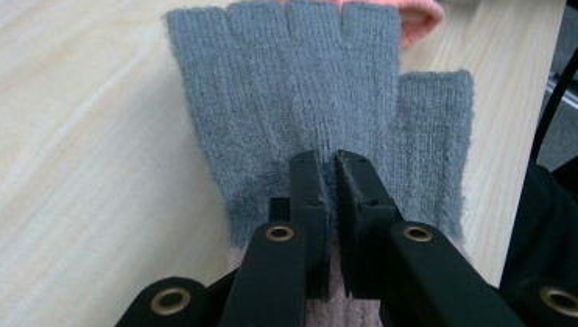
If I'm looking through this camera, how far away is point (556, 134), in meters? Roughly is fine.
That's 1.38 meters.
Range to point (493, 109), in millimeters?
222 millimeters.
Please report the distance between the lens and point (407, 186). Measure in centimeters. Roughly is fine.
Point (407, 186) sits about 13 centimeters away.
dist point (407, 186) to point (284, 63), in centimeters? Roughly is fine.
Roughly 7 centimeters.
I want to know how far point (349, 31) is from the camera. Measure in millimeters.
It's 144 millimeters away.
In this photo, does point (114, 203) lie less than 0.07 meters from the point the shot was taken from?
No
